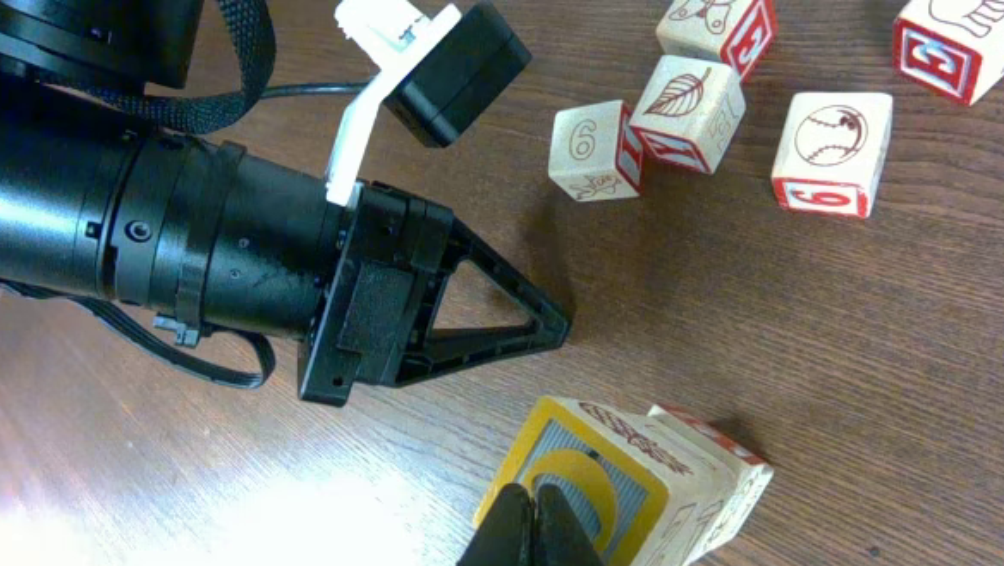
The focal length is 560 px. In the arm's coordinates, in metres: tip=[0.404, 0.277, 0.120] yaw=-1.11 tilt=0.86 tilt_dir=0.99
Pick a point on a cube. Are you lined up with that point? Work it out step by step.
Cube: pixel (831, 160)
Where the gripper would land if lowered straight down: (707, 492)
Error right in the image ~ 0.055 m
Error up in the image ~ 0.103 m
Image right, in the arm's axes = (cos(yaw), sin(yaw)) = (cos(-1.11), sin(-1.11)) = (0.445, -0.896)
Image up, in the arm's axes = (-sin(yaw), cos(yaw)) = (0.896, 0.445)
Move = error right * image right + error up * image up = 0.055 * (0.445, -0.896) + 0.103 * (0.896, 0.445) = (0.117, -0.003) m
Goal = tip + move = (0.404, 0.277) + (0.117, -0.003) = (0.521, 0.274) m
Distance to move = sqrt(0.117**2 + (-0.003)**2) = 0.117 m
Lined up (within 0.02 m)? 0.117 >= 0.02, so no
